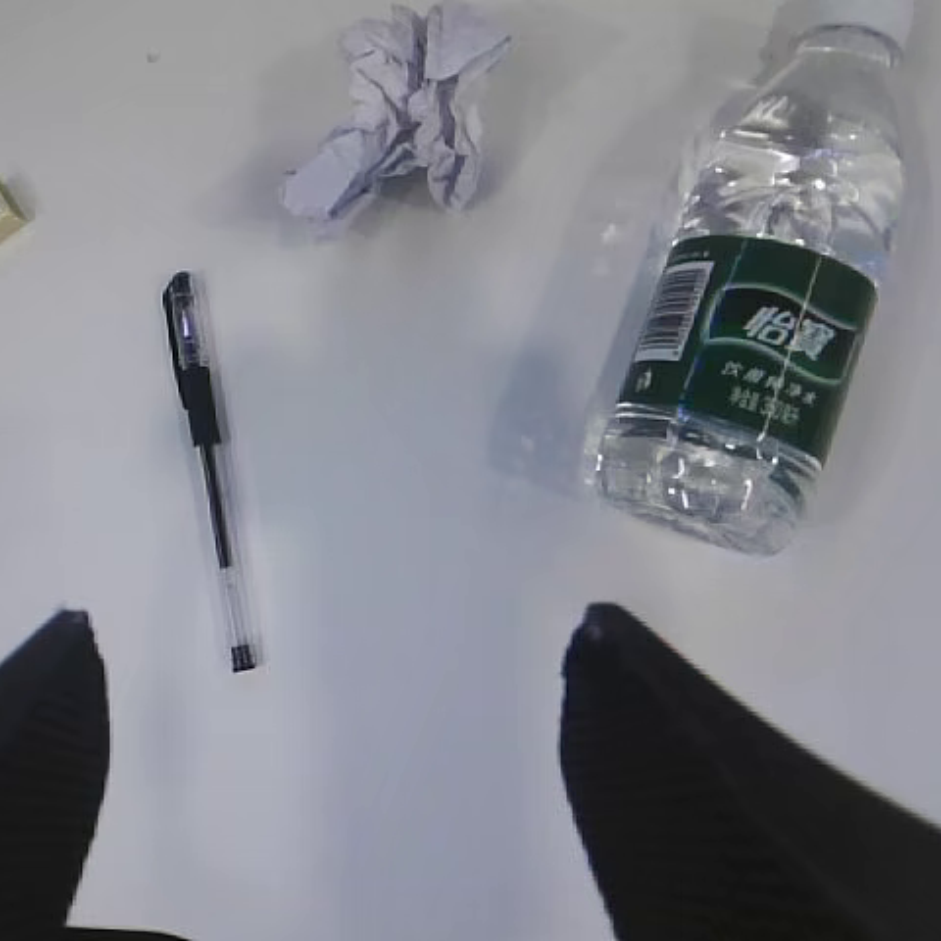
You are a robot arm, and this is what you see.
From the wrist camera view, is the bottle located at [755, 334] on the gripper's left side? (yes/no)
no
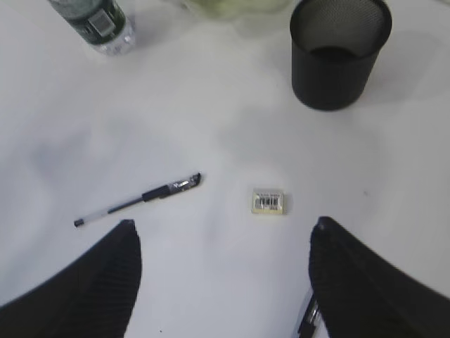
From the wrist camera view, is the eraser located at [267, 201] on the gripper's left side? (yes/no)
no
